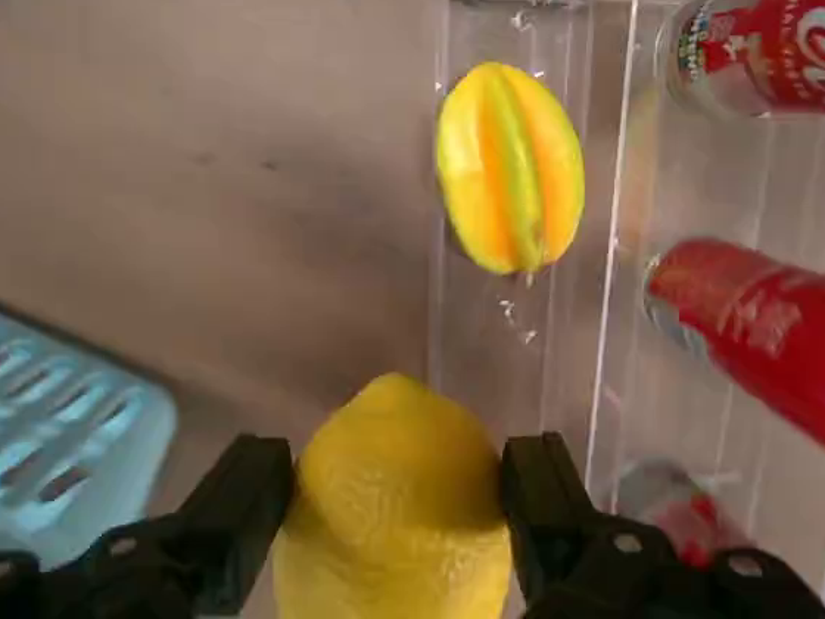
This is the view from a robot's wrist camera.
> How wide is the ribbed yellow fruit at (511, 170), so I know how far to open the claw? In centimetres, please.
7.1 centimetres wide.
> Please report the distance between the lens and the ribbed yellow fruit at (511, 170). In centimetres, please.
Somewhere near 25.5 centimetres.
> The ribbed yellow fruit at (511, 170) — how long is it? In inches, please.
3.9 inches.
